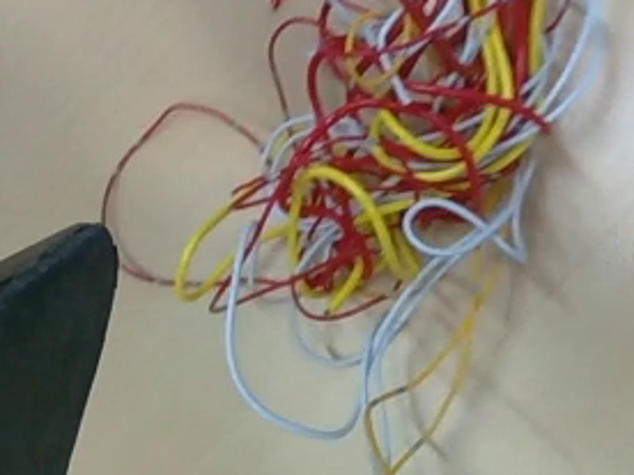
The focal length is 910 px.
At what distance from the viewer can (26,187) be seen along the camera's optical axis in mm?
354

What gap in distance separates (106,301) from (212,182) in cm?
17.0

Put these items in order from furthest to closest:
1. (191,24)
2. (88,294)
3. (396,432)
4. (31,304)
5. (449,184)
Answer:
(191,24) > (396,432) > (449,184) > (88,294) > (31,304)

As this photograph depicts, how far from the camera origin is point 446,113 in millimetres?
249

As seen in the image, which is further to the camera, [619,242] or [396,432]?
[396,432]

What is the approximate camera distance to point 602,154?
0.263m

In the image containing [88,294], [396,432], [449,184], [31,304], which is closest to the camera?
[31,304]

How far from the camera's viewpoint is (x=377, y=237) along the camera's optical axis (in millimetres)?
256

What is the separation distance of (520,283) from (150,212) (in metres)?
0.135

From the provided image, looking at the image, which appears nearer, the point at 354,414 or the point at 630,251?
the point at 630,251

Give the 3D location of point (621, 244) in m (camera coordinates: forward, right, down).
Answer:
(0.259, 0.088, 0.002)

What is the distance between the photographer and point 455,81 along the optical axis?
0.822 ft

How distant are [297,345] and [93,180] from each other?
0.103 metres

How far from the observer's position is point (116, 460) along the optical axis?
1.062 feet

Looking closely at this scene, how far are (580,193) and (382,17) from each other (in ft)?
0.279

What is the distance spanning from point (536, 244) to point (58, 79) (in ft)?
0.640

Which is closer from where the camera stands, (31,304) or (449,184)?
(31,304)

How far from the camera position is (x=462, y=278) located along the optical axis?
0.278 m

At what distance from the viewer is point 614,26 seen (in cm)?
26.5

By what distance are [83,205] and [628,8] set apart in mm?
204

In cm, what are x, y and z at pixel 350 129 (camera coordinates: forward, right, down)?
(27.2, 1.0, -3.3)

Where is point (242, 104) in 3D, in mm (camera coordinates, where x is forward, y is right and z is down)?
(318, -26, -47)

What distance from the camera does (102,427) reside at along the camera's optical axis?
32.7 cm
